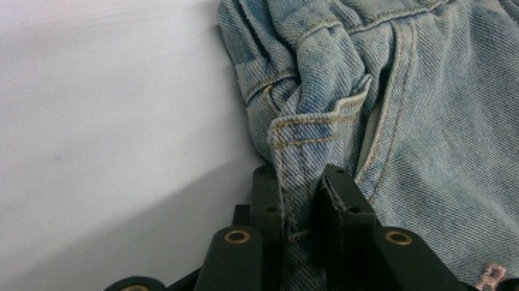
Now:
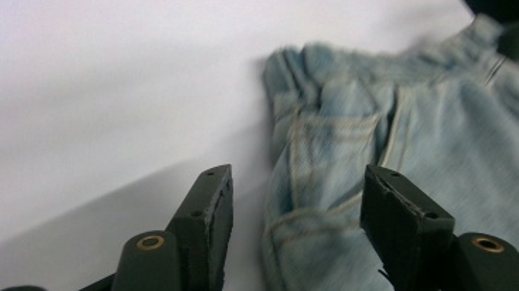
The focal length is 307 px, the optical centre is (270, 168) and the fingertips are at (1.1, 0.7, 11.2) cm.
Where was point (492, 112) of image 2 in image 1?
[509, 41]
